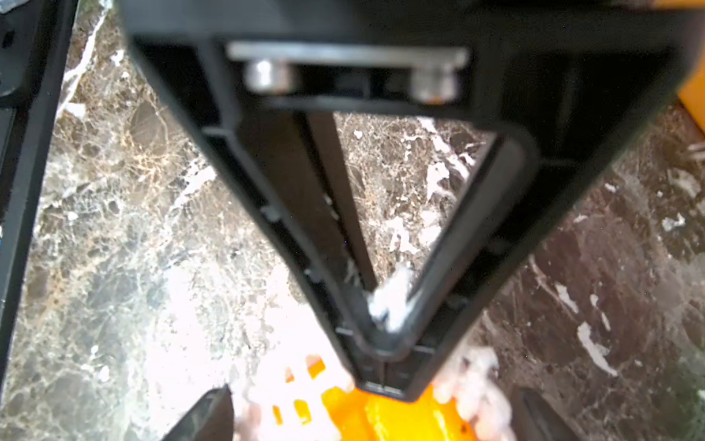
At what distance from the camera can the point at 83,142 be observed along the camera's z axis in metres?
0.221

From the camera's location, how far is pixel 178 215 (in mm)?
201

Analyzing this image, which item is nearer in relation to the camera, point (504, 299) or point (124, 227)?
point (504, 299)

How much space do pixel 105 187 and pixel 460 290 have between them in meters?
0.209

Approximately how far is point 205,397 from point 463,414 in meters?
0.061

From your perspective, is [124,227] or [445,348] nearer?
[445,348]

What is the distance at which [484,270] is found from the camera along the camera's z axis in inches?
2.40

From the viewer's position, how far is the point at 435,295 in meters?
0.066

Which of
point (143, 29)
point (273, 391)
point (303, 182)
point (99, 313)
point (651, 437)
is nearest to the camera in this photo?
point (143, 29)

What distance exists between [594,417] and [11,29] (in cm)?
37.4

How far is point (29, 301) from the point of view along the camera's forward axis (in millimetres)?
188

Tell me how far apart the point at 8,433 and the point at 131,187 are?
0.347 feet

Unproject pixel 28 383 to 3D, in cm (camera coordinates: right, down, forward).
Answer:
(-13.6, 6.3, 17.5)

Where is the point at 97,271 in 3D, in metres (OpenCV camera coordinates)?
(-0.121, 0.021, 0.192)

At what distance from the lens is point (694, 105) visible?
0.200 meters

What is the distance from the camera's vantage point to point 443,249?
2.47 inches

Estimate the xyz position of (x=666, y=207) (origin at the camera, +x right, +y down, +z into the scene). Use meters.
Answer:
(0.159, -0.007, 0.190)

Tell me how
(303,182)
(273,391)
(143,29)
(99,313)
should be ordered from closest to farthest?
(143,29) → (303,182) → (273,391) → (99,313)

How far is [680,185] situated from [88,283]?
298 mm

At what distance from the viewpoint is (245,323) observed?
17.9 cm

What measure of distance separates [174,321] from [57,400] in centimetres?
5.1

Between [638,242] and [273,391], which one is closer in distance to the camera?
[273,391]

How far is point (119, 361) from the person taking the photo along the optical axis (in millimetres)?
176
